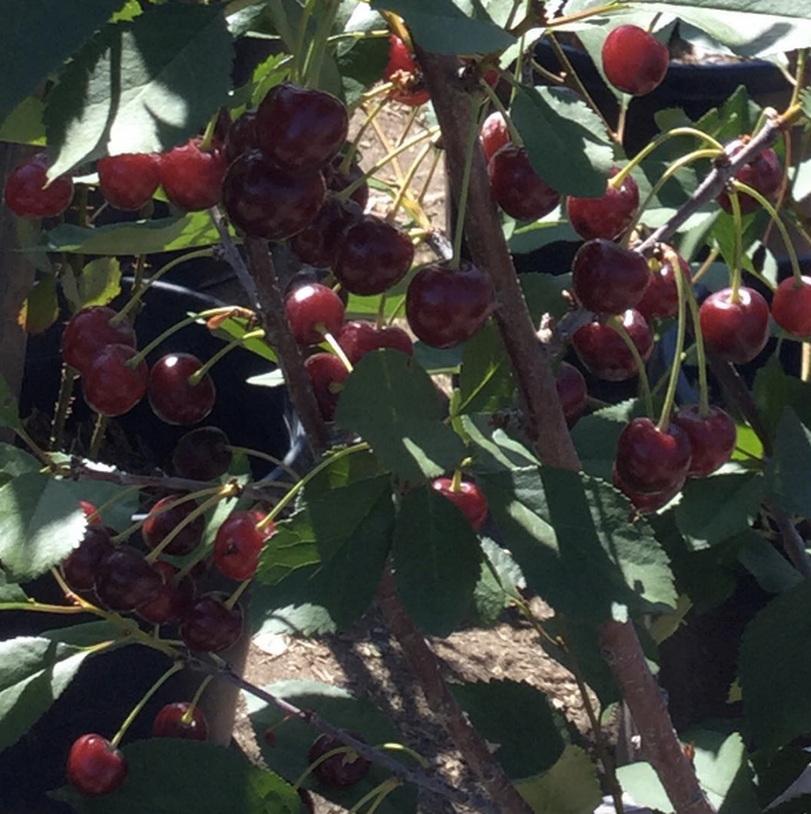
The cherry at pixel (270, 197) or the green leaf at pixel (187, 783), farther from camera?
the green leaf

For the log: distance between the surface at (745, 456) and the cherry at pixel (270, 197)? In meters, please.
0.222 meters

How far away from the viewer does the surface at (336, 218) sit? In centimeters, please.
40.1 centimeters

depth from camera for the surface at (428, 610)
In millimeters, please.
388 millimeters

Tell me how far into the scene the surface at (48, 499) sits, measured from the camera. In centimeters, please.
43.7 centimeters

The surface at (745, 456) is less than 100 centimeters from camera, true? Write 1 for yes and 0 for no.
1

